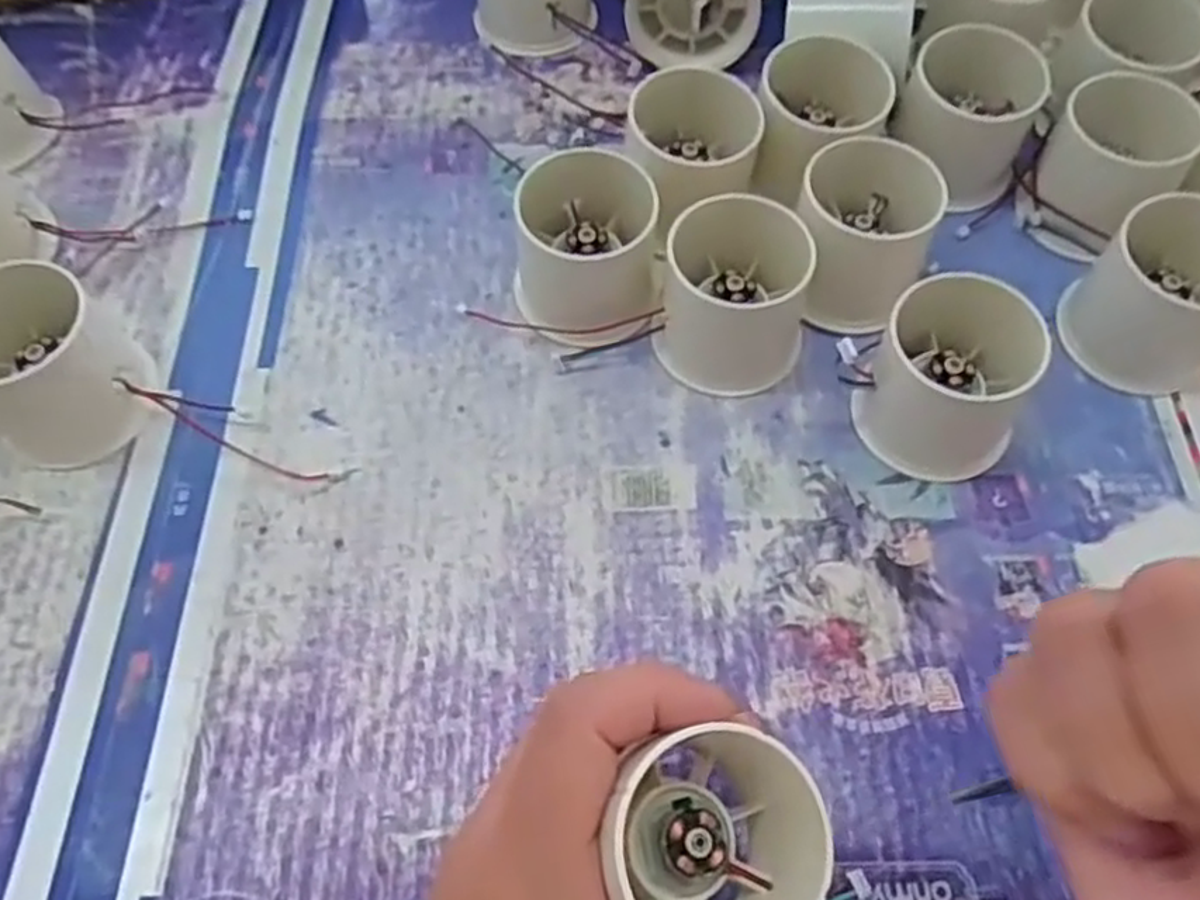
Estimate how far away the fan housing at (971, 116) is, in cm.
38.6
